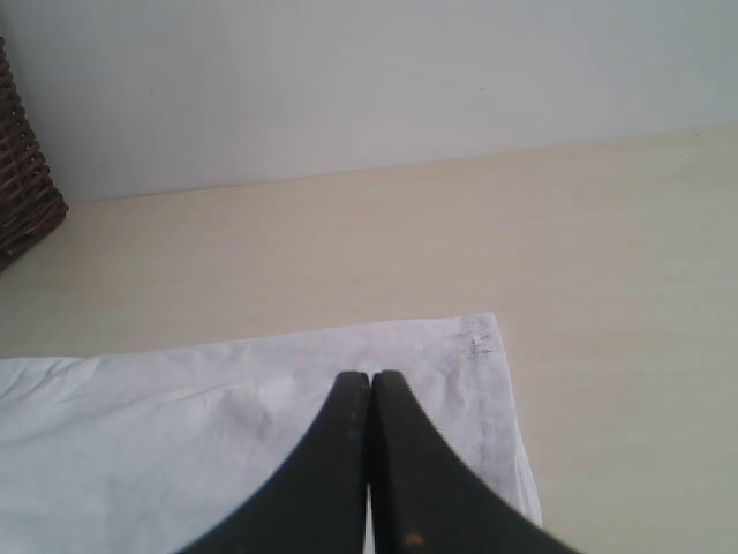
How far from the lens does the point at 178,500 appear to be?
31.1 cm

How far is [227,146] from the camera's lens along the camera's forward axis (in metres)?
0.647

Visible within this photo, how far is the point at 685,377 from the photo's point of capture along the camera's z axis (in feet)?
1.182

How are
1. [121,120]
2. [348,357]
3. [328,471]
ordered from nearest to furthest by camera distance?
[328,471], [348,357], [121,120]

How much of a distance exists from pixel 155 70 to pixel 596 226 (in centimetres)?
46.5

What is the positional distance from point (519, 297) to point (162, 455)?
0.274 metres

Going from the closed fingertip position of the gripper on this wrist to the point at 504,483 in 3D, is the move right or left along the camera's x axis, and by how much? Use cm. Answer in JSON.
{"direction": "right", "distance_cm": 7.3}

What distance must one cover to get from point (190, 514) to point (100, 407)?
0.104 m

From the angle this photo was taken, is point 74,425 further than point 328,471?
Yes

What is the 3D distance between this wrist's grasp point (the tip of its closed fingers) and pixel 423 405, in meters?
0.248

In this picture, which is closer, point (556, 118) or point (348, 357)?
point (348, 357)

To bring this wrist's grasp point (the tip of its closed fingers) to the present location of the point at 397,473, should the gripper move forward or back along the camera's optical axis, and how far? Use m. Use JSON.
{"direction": "back", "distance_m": 0.041}

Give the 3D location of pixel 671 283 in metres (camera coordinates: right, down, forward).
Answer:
(0.232, 0.023, 0.437)

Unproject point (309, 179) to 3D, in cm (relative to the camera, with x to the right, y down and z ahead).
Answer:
(-6.7, -8.6, 66.2)

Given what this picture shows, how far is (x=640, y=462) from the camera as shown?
315 millimetres

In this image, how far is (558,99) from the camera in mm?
622

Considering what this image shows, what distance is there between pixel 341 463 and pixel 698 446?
0.314m

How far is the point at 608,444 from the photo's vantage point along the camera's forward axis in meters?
0.326

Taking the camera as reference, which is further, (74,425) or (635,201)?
(635,201)

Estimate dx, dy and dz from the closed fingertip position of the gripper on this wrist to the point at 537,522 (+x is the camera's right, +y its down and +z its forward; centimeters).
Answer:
(8.5, 10.3, 17.1)

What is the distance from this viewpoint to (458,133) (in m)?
0.643

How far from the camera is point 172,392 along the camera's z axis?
0.371m

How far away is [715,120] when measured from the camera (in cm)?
64.0

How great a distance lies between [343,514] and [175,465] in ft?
0.967

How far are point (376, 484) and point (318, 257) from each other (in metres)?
0.424

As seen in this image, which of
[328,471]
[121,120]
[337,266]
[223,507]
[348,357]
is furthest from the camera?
[121,120]

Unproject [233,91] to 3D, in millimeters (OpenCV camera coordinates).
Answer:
(-143, -172, 610)
